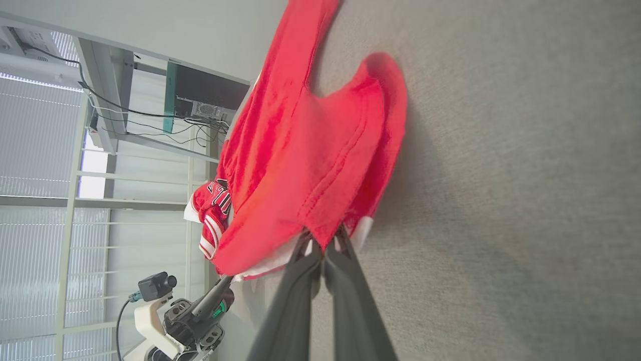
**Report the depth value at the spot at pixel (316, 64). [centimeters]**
About 25.4 cm

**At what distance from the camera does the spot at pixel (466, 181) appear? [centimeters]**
About 12.3 cm

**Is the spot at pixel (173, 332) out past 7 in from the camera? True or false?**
True

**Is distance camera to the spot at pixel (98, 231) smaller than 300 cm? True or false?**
True

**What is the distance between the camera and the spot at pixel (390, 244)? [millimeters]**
About 157 mm

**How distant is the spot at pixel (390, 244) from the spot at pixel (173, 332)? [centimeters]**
About 31.7 cm

